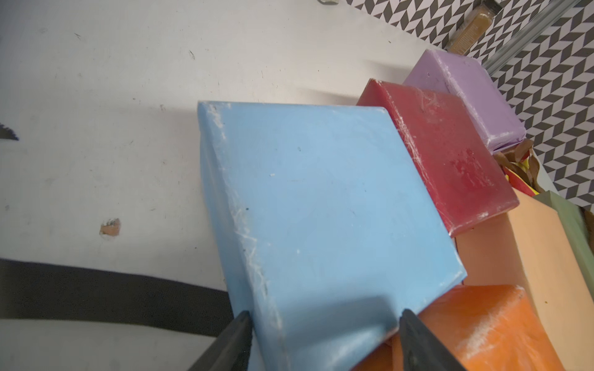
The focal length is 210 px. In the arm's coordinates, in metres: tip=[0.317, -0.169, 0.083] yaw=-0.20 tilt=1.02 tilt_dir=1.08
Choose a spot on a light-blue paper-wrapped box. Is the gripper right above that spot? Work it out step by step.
Light-blue paper-wrapped box: at (337, 251)
Spot straight below the gripper: (308, 311)
Error right in the image ≈ 0.011 m
Error up in the image ≈ 0.025 m
Image right, in the arm's axes = (cos(yaw), sin(yaw)) = (cos(-0.20), sin(-0.20)) = (0.980, -0.199)
Image up, in the arm's axes = (-sin(yaw), cos(yaw)) = (0.199, 0.980)
Move = error right · image right + error up · image up = 0.011 · (0.980, -0.199) + 0.025 · (0.199, 0.980) = (0.016, 0.022) m
New position = tip + move = (0.317, -0.169) + (0.016, 0.022) = (0.333, -0.147) m
Length of the move = √(0.016² + 0.022²) = 0.027 m
Lined up (within 0.02 m)? 0.027 ≥ 0.02, so no
